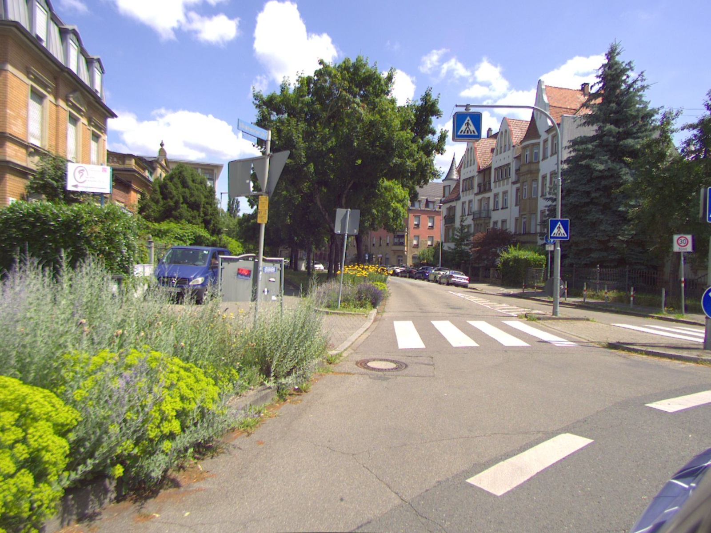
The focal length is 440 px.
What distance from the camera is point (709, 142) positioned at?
18542mm

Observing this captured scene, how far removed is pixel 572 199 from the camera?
26.7m

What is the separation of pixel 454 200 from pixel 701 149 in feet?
152

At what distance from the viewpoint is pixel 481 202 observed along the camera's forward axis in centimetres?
5770

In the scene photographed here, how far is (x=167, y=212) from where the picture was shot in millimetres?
25005

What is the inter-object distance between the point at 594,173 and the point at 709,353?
21746mm

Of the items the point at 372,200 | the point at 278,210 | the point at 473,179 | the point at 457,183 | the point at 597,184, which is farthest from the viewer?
the point at 457,183

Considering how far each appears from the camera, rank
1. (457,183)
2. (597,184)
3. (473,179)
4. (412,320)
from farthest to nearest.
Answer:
1. (457,183)
2. (473,179)
3. (597,184)
4. (412,320)

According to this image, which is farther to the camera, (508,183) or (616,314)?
(508,183)

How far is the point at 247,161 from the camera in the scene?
7020 millimetres

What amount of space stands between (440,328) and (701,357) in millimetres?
4638

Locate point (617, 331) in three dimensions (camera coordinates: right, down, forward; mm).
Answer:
(6264, 1488, 10986)

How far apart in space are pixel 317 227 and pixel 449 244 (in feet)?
83.4

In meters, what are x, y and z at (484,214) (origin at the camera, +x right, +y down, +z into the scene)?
(16.52, -6.47, 57.71)

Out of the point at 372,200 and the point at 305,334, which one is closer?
the point at 305,334

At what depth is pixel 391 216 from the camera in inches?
1087

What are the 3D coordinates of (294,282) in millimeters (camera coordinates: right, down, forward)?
(-4120, 1061, 29540)

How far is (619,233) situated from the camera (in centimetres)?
2557

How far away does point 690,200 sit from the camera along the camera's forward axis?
1902 cm

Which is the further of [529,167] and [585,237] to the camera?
[529,167]

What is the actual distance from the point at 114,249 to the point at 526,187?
4199 cm

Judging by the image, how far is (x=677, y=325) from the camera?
13126 mm

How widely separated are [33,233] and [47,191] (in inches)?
95.0
